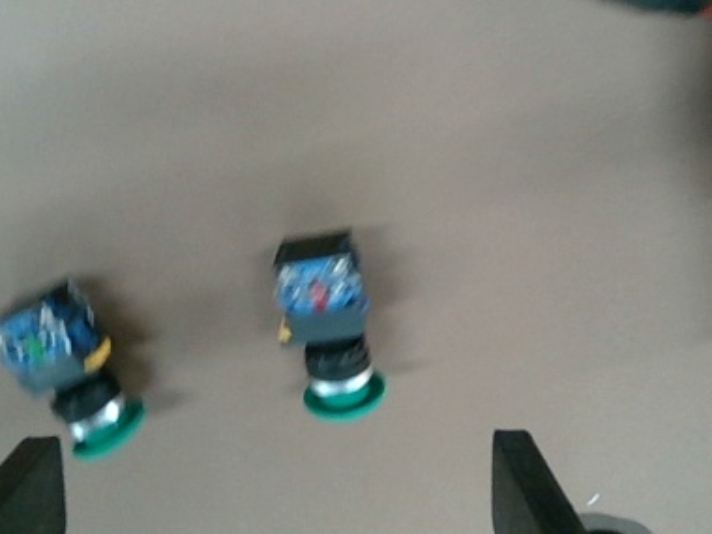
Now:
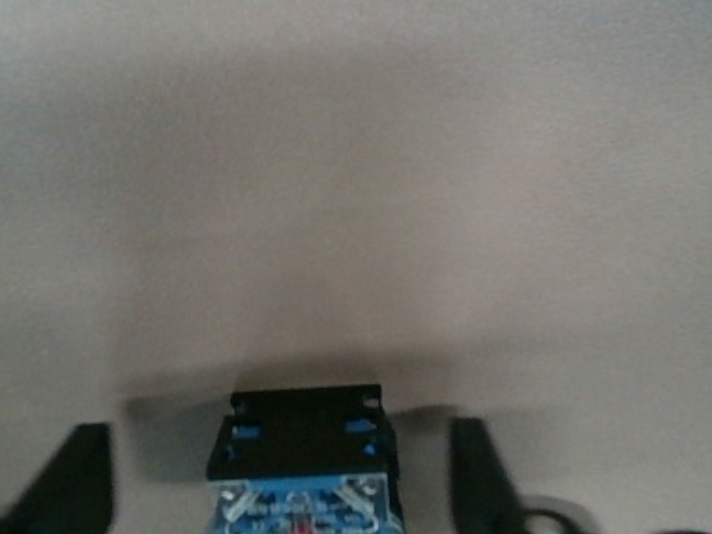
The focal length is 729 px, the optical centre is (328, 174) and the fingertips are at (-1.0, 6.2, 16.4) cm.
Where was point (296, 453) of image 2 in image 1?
[311, 254]
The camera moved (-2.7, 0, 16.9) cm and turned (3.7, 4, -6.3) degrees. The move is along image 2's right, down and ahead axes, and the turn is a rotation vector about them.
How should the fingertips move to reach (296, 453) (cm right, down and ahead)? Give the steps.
Match in image 1: (311, 254)
Lens distortion: small
With the camera's turn undone = (311, 254) rotated by (-3.7, -4, 6.3) degrees = (248, 297)
Parallax in y = 297 − 453 = -156 px
Pixels from centre = 297 − 174 = 123 px
Depth = (focal length × move down − pixels from centre × move ahead) / parallax = (729 × 0 − 123 × 16.9) / (-156) = (0 − 2078.7) / (-156) = -2078.7 / (-156) = 13.3 cm
Right of the camera = (x − centre x) × depth / focal length = (296 − 328) × 13.3 / 729 = -0.6 cm
Down from the camera = (y − centre y) × depth / focal length = (453 − 174) × 13.3 / 729 = 5.1 cm
Offset = (right, down, depth) − fingertips = (-0.6, 5.1, 13.3) − (-1.0, 6.2, 16.4) = (0.4, -1.1, -3.1) cm
Would closing now pinch that exact spot? maybe
